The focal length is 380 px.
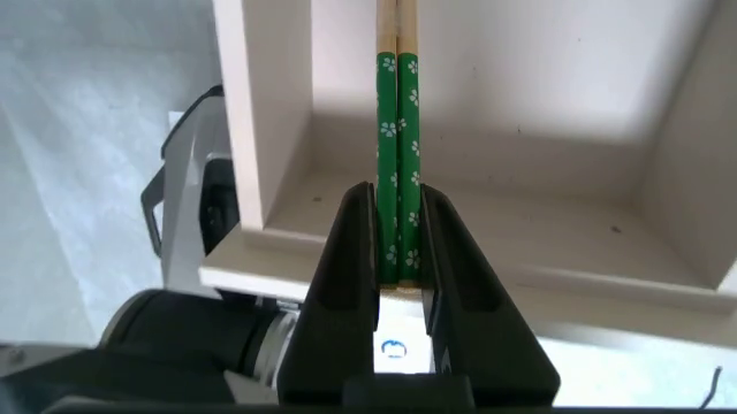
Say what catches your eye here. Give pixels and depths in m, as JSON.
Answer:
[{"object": "open white drawer", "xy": [690, 173], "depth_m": 0.285}]

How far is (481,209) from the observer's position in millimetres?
341

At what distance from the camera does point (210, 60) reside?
29.37 inches

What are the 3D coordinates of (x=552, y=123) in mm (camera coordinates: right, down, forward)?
(166, -74, 338)

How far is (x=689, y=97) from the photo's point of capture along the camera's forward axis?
291 mm

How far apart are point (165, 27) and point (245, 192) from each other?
657mm

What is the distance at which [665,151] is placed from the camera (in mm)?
315

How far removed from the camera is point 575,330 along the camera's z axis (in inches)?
9.70

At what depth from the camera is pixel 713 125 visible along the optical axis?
0.266m

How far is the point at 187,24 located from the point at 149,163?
1.182 feet

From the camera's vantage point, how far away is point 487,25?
12.05 inches

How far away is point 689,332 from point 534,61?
0.743 feet

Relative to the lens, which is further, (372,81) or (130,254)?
(130,254)

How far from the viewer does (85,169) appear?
37.81 inches

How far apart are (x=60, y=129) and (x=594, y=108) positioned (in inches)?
43.77

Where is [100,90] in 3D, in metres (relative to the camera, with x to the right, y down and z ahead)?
(-0.589, -0.257, 0.827)

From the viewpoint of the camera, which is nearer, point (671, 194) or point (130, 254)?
point (671, 194)

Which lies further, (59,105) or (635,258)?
(59,105)
